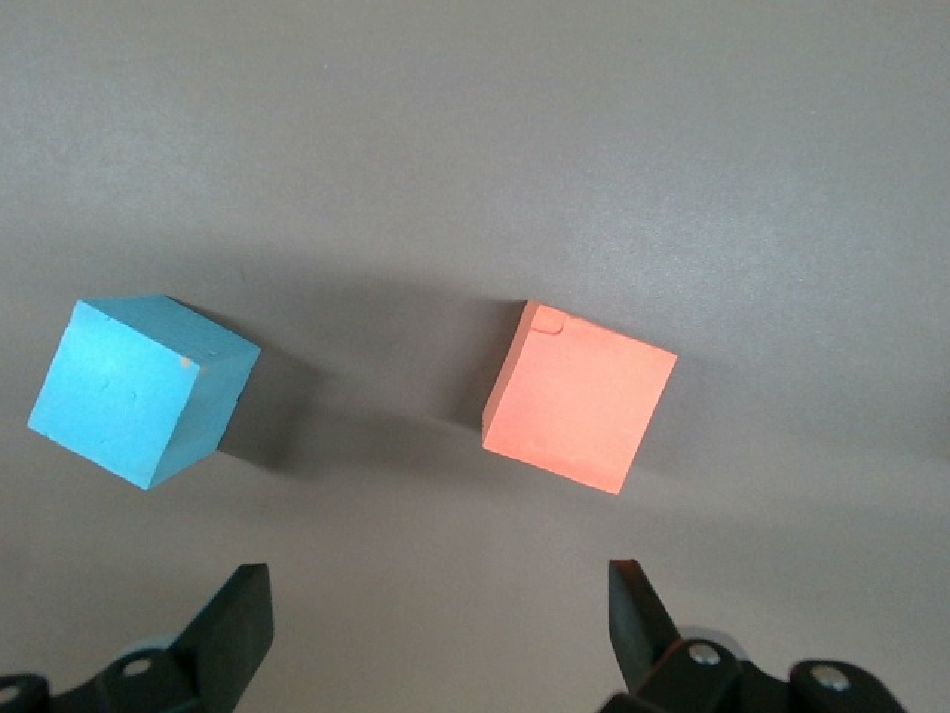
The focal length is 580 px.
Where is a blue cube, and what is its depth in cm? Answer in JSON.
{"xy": [140, 388], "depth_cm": 23.6}
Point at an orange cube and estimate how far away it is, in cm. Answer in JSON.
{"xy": [581, 400], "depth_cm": 22.7}
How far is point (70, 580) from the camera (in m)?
0.315
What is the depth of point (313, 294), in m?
0.286
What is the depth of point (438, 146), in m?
0.273
